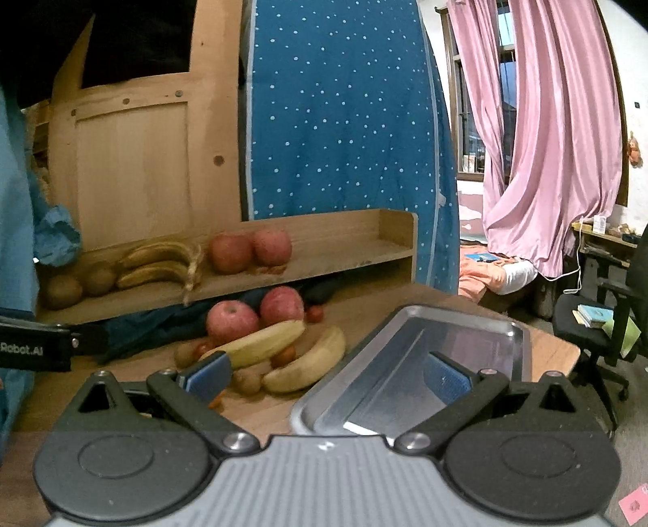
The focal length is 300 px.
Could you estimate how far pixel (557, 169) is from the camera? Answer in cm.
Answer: It's 154.6 centimetres away.
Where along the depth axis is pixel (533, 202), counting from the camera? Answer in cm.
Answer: 182.2 centimetres from the camera.
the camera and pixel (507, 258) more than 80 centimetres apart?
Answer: yes
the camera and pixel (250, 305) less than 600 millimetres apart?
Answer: yes
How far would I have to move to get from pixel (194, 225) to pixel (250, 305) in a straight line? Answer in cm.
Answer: approx 17.5 centimetres
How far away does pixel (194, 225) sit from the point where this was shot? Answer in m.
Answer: 0.459 metres.
